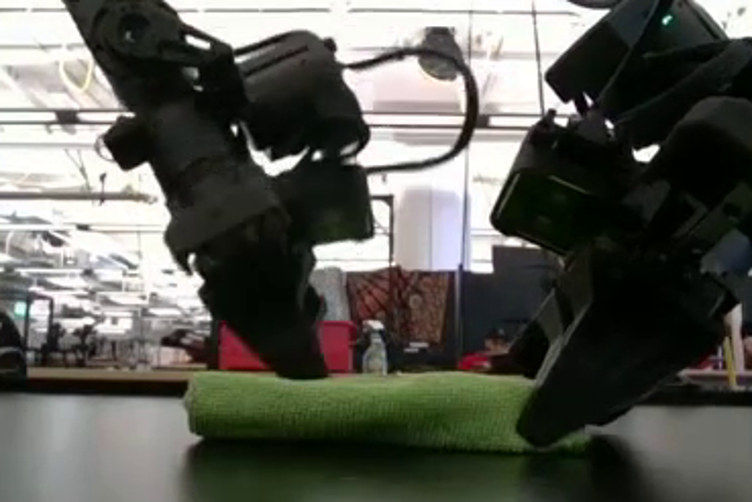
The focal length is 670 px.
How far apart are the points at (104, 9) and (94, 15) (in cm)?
0.7
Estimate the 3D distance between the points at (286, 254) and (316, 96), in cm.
12.7
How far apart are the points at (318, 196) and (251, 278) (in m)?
0.070
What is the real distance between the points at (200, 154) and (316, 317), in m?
0.117
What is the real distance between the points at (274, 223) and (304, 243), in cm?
1.9
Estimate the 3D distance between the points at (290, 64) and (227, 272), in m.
0.154
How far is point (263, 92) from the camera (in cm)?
40.0
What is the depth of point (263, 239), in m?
0.334
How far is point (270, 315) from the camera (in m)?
0.343
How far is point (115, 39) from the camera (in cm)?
38.2
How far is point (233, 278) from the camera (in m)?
0.327
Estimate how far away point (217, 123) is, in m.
0.400
